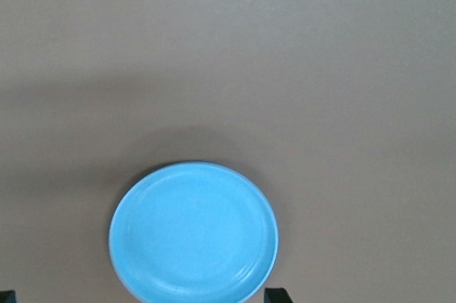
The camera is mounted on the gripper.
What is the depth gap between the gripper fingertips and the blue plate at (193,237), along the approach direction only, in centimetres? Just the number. 33.9
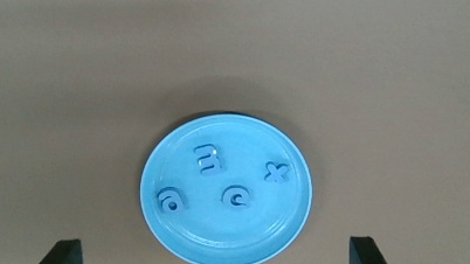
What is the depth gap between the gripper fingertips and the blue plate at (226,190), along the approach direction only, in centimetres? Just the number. 36.2
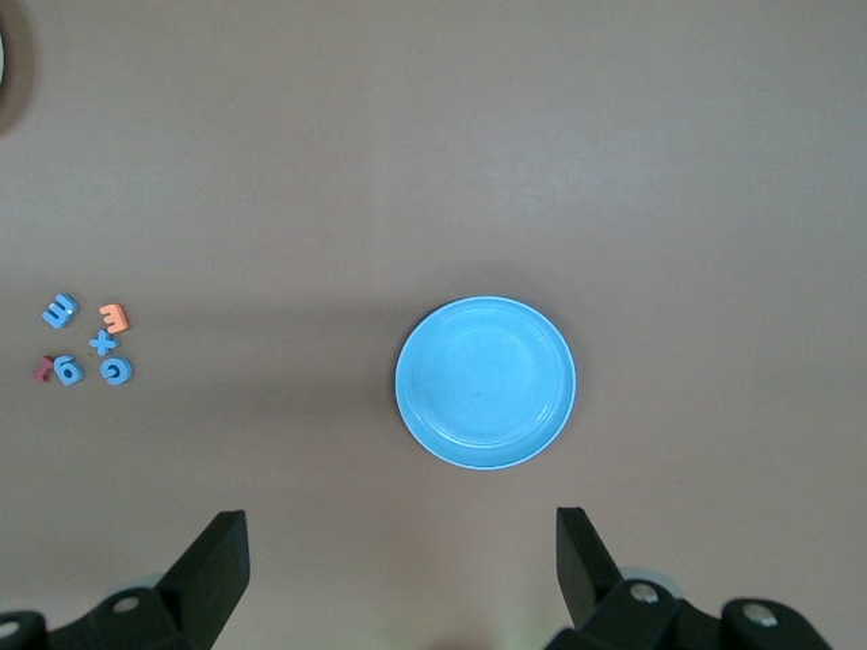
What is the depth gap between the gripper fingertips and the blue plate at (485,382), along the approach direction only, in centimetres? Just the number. 42.7
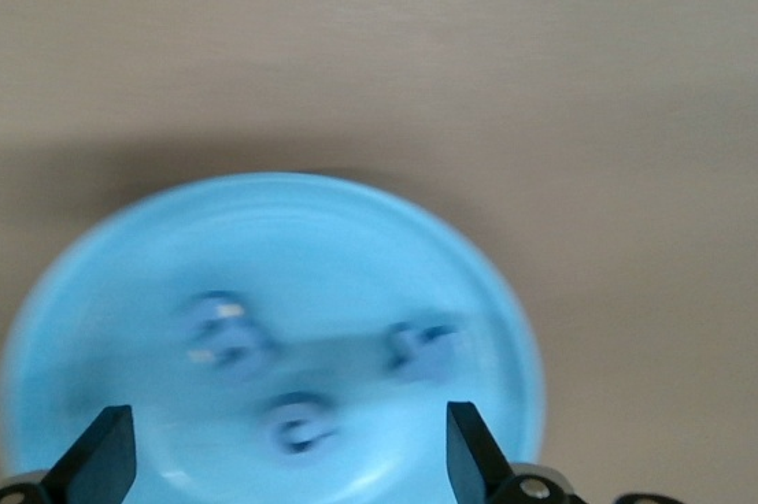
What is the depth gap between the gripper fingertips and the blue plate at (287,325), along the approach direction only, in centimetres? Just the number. 4.7
